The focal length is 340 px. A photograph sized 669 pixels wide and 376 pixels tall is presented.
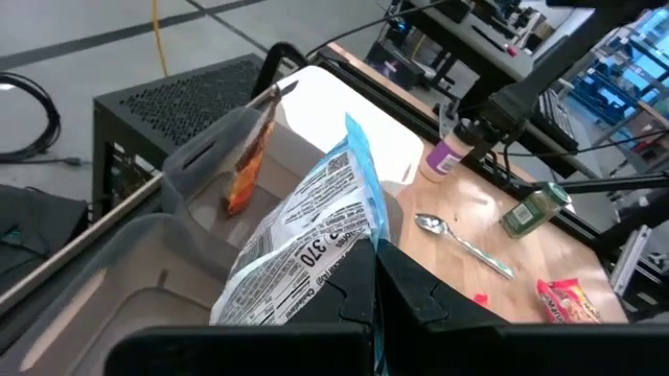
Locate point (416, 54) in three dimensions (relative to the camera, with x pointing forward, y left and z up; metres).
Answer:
(3.550, -0.833, 1.440)

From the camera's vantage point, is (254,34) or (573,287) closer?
(573,287)

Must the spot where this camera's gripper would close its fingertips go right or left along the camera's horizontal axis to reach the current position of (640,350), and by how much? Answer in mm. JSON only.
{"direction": "right", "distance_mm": 21}

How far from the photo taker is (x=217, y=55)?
2.159 m

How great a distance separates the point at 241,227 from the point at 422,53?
3754 mm

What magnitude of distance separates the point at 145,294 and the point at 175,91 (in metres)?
0.717

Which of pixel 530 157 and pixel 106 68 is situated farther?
pixel 106 68

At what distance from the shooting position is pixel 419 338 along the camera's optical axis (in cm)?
6.1

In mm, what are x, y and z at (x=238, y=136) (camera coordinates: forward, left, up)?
(334, 97, 55)

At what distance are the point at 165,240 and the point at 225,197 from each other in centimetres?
10.7

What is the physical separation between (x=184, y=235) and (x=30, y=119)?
1.439 metres

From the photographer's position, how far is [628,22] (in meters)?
0.525

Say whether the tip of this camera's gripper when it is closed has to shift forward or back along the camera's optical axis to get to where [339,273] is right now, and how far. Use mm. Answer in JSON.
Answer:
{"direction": "back", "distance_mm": 30}

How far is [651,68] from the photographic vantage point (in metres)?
4.100

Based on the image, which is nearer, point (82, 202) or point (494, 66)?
point (82, 202)

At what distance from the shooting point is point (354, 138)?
0.474ft

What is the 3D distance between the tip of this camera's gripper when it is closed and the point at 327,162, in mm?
49

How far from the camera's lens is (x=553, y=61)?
1.924ft

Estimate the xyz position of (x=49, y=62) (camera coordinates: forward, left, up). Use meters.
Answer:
(1.456, 1.250, 0.563)

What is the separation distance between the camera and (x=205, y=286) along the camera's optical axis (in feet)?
0.842

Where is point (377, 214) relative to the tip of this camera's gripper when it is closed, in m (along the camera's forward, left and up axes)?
(0.001, -0.003, 0.012)

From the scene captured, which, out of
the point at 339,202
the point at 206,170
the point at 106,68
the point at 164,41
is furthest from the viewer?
the point at 164,41

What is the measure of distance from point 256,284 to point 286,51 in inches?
21.02

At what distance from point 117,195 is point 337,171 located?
0.926 metres

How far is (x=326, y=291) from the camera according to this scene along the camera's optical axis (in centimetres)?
7.0

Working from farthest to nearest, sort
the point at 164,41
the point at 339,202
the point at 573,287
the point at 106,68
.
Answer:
1. the point at 164,41
2. the point at 106,68
3. the point at 573,287
4. the point at 339,202

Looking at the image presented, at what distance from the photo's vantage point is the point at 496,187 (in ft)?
2.317
